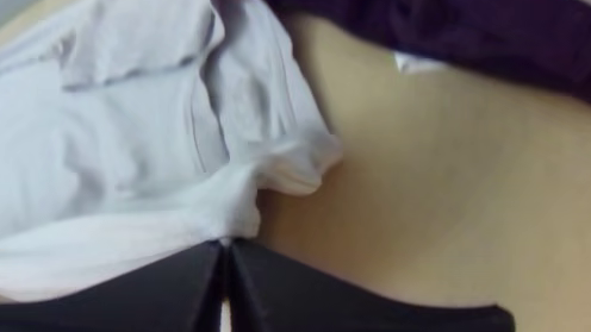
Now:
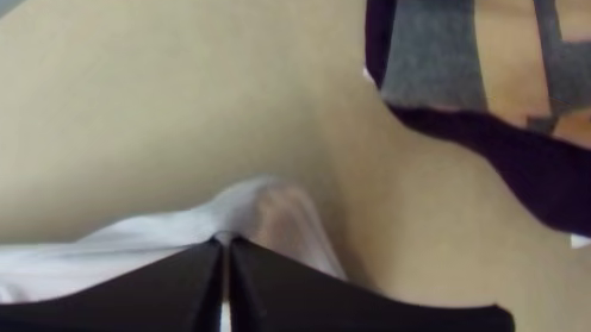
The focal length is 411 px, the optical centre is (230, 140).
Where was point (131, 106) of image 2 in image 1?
[128, 25]
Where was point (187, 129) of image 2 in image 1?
[157, 32]
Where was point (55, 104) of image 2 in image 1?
[81, 32]
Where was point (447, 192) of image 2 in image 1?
[304, 44]
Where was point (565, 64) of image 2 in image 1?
out of view
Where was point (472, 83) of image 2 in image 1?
out of view
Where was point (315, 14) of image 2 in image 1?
out of view
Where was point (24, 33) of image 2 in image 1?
out of view
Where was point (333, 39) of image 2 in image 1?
out of view
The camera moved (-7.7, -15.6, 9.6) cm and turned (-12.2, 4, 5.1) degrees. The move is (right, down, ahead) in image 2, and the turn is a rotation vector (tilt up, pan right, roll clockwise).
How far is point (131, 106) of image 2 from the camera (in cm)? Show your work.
Same point in image 1: (128, 25)
Lens distortion: too large to triangulate
Depth by eye: about 24.2 cm
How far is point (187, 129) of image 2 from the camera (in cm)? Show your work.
Same point in image 1: (157, 32)
Lens distortion: small
Corrected for the turn = (157, 32) rotated by (12.2, -4, -5.1) degrees = (105, -62)
Parallax in y = -62 - 129 = -191 px
Pixels from centre = -62 - 140 = -202 px
Depth = (focal length * move down - pixels from centre * move ahead) / parallax = (411 * (-15.6) - (-202) * 9.6) / (-191) = (-6411.6 - (-1939.2)) / (-191) = -4472.4 / (-191) = 23.4 cm
